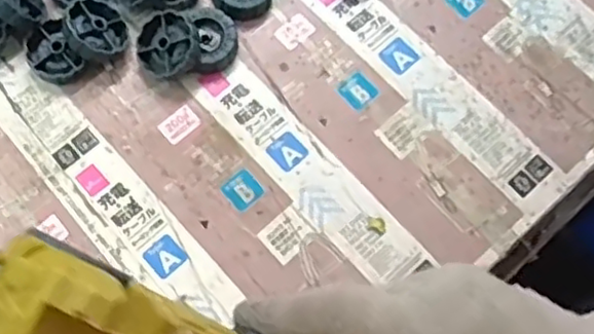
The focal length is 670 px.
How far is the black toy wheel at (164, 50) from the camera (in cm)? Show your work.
Edge pixels: (167, 10), (167, 80)
Actual span ≈ 4.1 cm
Span in pixels = 80 - 10 = 70 px
Depth = focal length × actual span / span in pixels = 670 × 4.1 / 70 = 39.2 cm
